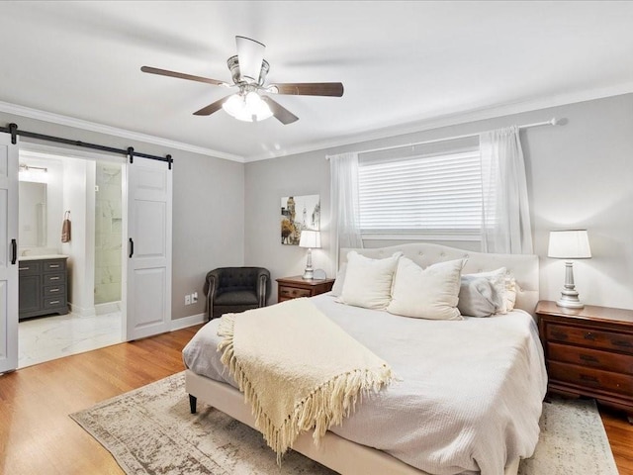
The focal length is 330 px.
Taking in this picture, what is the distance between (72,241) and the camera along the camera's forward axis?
5.33 metres

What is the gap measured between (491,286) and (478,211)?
89 cm

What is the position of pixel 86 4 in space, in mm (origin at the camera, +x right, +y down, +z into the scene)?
(-1205, -1221, 1719)

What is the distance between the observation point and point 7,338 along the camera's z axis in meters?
3.09

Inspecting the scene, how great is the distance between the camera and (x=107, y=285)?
545cm

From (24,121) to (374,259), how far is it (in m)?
3.73

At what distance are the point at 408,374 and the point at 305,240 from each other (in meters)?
2.72

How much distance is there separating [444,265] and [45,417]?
10.5 ft

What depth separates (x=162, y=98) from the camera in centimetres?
292

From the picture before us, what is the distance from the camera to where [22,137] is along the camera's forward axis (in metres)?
3.18

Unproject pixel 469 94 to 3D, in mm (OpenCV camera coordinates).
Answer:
(1328, -1242, 2850)

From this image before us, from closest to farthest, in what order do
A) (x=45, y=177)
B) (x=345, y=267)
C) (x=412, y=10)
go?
1. (x=412, y=10)
2. (x=345, y=267)
3. (x=45, y=177)

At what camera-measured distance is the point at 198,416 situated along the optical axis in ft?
7.75

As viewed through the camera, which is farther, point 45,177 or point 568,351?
point 45,177

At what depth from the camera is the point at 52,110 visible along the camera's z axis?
3.25 meters

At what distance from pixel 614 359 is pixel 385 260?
5.84 ft

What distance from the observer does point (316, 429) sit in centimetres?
155

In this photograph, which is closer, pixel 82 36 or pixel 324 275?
pixel 82 36

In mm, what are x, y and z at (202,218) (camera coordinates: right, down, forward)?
(-1667, -281, 4785)

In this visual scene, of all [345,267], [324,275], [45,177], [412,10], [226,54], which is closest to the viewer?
[412,10]

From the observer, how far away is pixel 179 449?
1993 millimetres

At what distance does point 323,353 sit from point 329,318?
799 millimetres

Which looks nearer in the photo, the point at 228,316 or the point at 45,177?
the point at 228,316
